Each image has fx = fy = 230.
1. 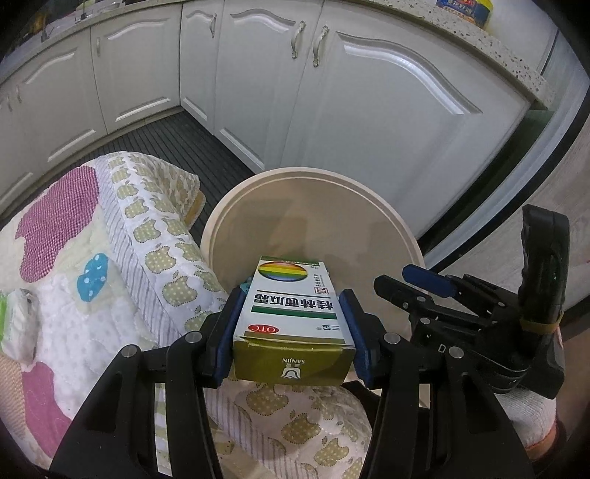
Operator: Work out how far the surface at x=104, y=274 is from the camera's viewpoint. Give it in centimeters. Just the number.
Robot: 11.2
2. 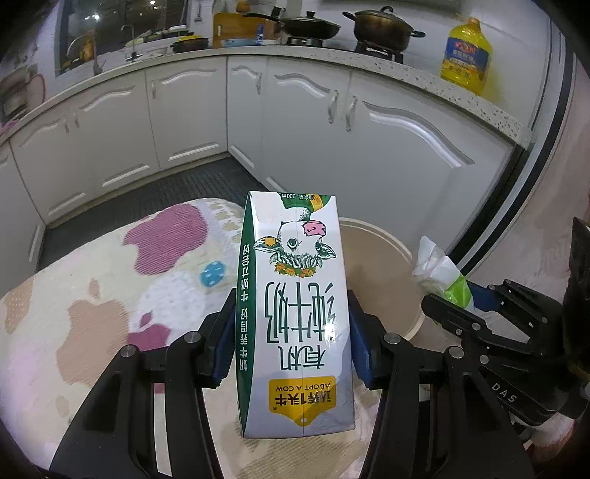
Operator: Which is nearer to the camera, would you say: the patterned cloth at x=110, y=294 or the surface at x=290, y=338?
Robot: surface at x=290, y=338
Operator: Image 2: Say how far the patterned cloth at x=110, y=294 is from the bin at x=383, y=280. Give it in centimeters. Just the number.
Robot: 48.2
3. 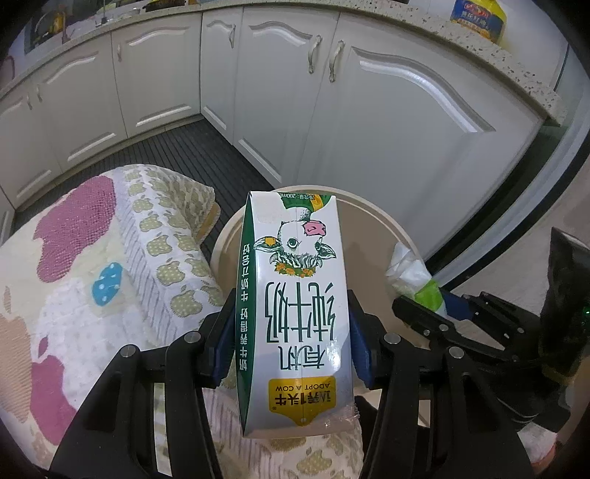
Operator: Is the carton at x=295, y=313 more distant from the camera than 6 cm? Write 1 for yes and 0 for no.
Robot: 1
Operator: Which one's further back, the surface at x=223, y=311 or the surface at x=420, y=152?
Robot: surface at x=420, y=152
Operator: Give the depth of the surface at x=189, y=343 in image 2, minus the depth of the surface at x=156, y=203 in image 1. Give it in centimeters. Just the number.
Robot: -8.0
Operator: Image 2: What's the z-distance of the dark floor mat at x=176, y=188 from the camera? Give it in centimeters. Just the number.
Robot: 116.8
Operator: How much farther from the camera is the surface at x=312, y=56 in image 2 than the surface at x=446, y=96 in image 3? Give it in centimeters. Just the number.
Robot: 25.3
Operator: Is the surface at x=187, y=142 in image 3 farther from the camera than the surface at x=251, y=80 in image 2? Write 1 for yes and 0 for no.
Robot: 1
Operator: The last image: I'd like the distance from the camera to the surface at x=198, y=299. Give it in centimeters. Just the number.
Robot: 13.6
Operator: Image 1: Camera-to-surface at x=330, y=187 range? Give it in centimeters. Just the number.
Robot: 31.8
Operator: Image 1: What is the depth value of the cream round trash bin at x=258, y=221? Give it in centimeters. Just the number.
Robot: 32.4
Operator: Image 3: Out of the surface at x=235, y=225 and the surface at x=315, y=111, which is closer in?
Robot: surface at x=235, y=225
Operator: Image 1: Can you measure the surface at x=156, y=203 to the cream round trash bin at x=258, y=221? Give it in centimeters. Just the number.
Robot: 18.1
